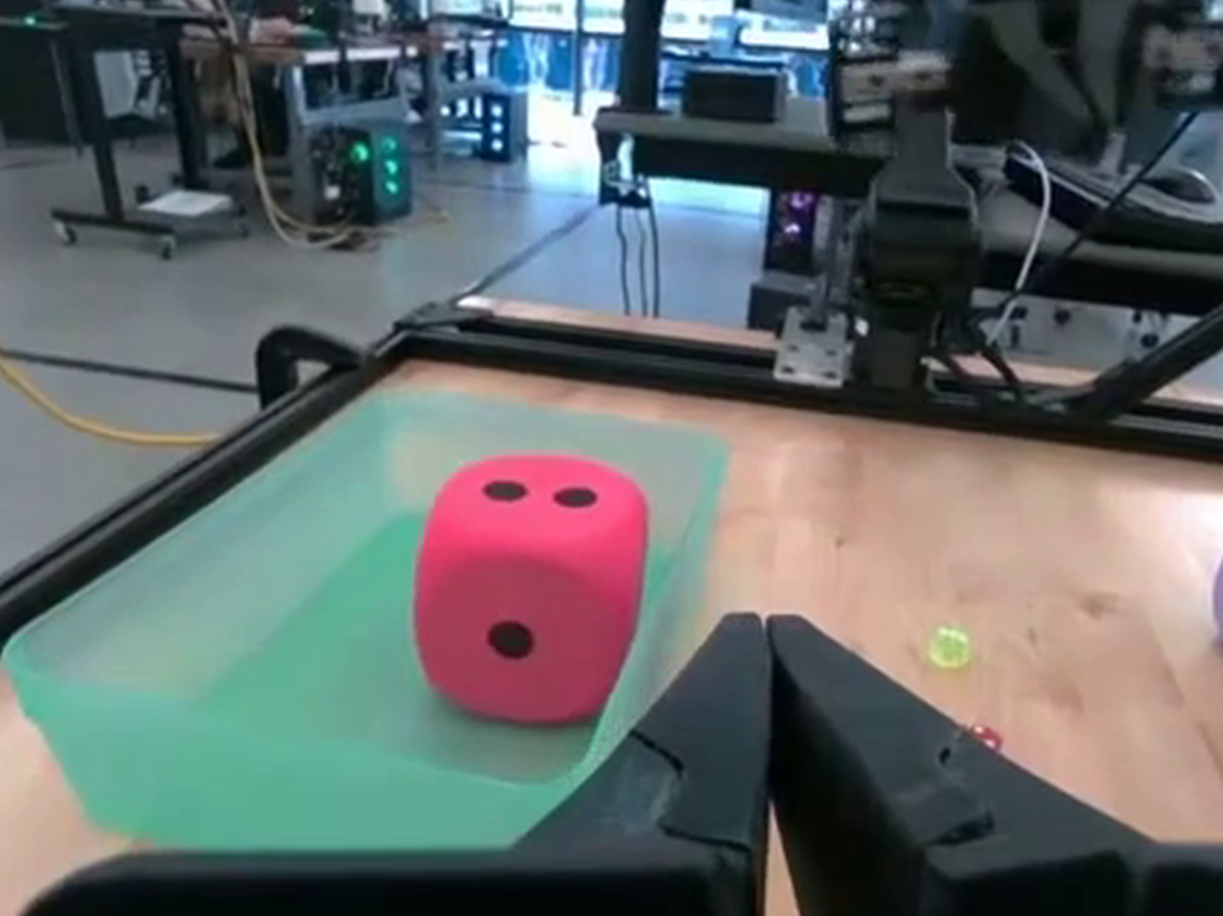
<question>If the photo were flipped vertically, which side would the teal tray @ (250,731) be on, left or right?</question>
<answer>left</answer>
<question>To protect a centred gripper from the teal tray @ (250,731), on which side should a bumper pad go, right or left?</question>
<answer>left</answer>
